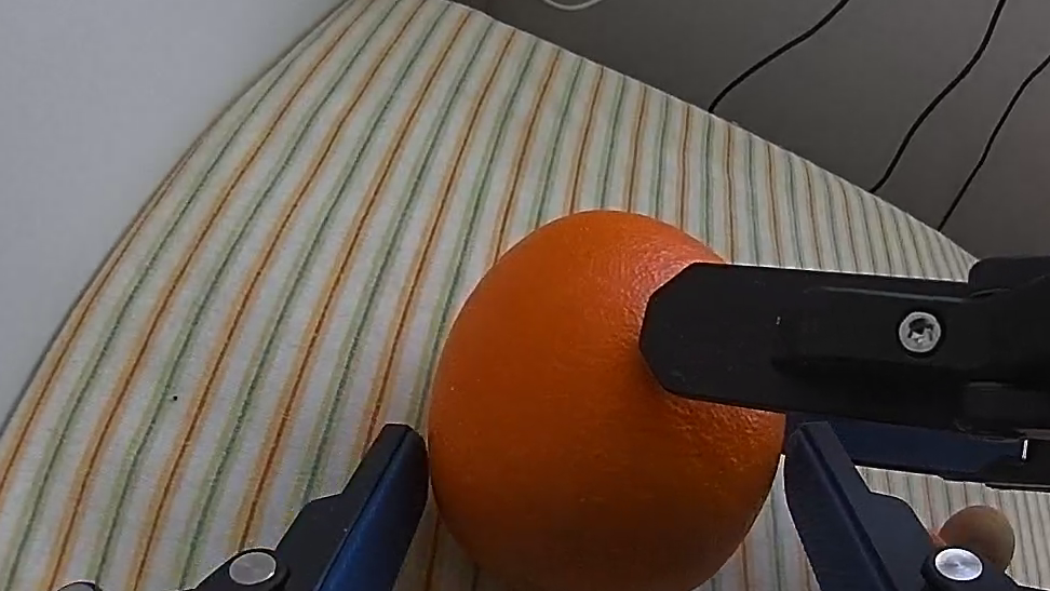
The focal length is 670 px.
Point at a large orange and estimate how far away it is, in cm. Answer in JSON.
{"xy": [601, 491], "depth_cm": 8.8}
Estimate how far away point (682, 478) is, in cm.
8.9
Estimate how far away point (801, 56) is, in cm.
39.6
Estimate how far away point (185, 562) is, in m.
0.09
